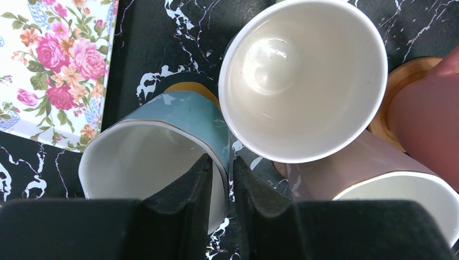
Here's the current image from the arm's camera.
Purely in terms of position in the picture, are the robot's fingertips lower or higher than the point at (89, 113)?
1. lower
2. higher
1. lower
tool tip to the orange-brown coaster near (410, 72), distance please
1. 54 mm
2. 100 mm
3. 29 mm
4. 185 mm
4. 185 mm
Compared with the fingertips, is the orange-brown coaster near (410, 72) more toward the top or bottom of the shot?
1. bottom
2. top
2. top
